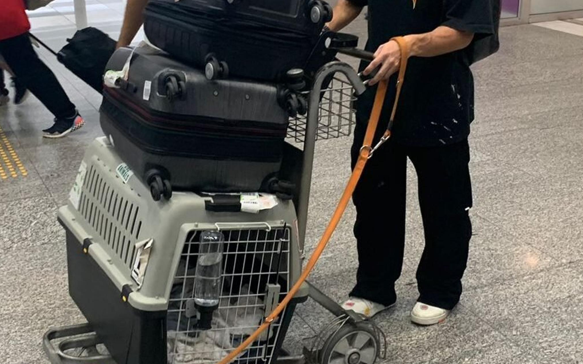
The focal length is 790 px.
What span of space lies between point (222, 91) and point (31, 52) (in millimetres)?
3013

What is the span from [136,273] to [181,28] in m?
0.61

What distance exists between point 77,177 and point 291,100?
73 cm

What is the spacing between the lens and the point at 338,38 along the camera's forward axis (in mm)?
2127

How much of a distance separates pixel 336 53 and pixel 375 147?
30 centimetres

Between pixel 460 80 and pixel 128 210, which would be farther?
pixel 460 80

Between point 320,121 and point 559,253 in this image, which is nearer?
point 320,121

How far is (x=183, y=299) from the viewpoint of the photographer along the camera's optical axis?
6.63ft

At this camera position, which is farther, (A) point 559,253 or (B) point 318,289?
(A) point 559,253

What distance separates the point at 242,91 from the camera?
192 centimetres

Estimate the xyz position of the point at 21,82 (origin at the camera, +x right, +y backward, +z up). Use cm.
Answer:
(-161, -467, 60)

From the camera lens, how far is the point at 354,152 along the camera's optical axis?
272 centimetres

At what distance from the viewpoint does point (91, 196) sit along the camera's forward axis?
2.24 metres

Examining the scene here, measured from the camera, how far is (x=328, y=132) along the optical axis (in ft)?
7.27

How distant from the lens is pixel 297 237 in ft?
7.02

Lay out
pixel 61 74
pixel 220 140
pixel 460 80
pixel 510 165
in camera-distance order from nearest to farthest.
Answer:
pixel 220 140 → pixel 460 80 → pixel 510 165 → pixel 61 74

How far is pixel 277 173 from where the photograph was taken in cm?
210

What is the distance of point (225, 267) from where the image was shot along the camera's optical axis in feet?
6.80

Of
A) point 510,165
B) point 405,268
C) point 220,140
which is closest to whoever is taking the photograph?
point 220,140

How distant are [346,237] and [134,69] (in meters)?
1.70

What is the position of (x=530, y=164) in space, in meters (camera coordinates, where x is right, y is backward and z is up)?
(1.28, -4.28, 0.09)

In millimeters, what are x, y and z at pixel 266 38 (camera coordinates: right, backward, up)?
(-62, -1915, 351)

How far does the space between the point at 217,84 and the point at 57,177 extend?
97.0 inches
